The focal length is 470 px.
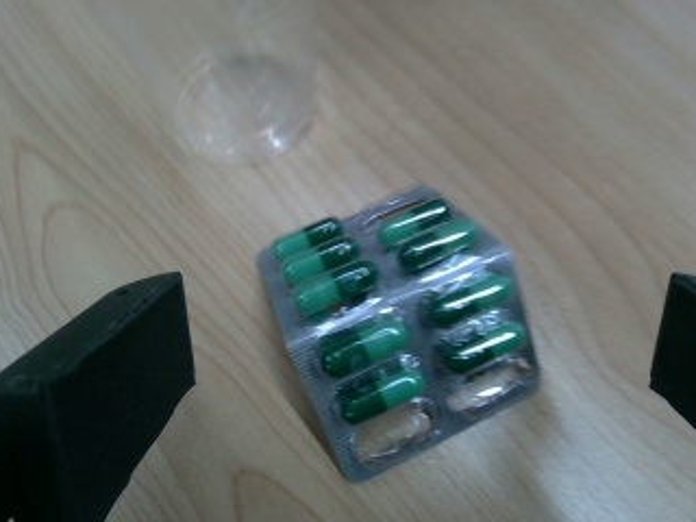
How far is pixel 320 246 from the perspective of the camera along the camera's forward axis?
0.127 metres

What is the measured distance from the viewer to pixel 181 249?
145 mm

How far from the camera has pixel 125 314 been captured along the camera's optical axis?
7.2cm

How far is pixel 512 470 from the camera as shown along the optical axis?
11.7 centimetres

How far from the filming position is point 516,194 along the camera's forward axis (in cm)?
14.8

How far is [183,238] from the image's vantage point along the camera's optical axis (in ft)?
0.480

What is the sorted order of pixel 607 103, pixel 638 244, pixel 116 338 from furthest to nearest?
pixel 607 103, pixel 638 244, pixel 116 338

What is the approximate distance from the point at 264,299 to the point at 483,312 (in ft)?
0.203

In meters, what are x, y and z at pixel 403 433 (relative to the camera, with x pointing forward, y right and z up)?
(0.117, 0.014, -0.043)

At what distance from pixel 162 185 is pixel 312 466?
97 mm

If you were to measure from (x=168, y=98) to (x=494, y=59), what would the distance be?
0.385 ft

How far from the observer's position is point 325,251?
12.4 cm

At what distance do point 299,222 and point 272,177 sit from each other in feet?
0.062

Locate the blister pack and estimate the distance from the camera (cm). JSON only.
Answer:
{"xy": [407, 327], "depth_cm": 11.3}

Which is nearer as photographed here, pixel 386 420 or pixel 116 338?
pixel 116 338

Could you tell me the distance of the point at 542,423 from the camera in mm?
122

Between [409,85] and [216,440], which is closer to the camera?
[216,440]

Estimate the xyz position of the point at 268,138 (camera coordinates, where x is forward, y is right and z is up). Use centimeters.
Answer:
(16.0, -2.6, 4.1)
